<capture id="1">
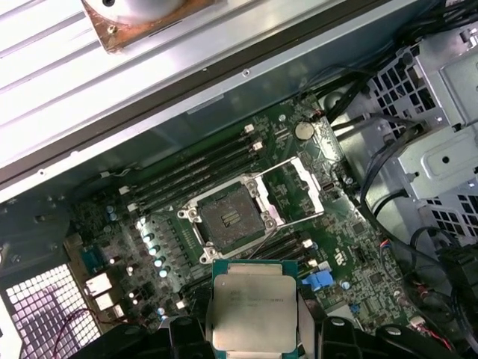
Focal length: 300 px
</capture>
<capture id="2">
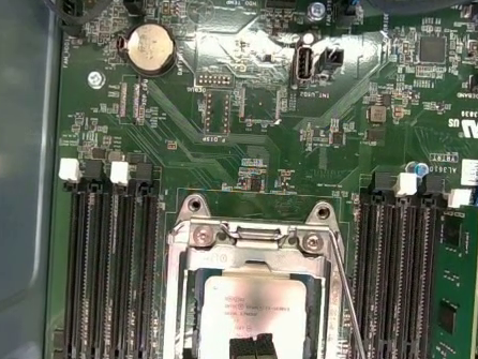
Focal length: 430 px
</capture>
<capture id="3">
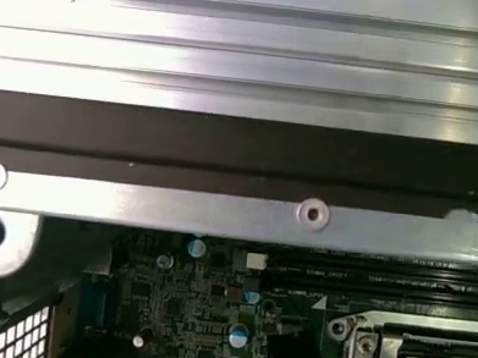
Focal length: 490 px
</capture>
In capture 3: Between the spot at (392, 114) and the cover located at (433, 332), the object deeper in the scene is the spot at (392, 114).
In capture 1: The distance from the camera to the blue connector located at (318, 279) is three hundred twenty millimetres.
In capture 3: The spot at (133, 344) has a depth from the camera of two hundred twenty-two millimetres.
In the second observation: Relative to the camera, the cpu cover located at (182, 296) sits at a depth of one hundred eighty millimetres.
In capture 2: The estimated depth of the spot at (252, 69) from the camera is one hundred eighty-six millimetres.
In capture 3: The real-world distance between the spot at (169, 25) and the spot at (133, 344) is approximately one hundred fifty-nine millimetres.
